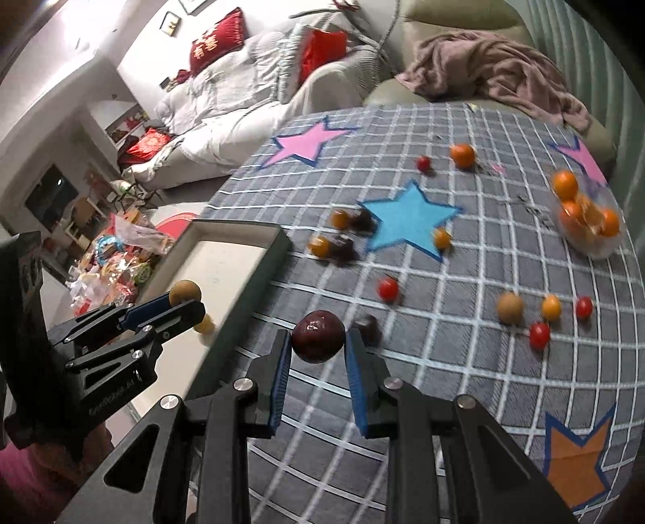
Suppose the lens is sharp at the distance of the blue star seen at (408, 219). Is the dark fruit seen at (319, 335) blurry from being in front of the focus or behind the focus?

in front of the focus

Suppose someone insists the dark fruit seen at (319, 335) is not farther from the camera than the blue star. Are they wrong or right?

right

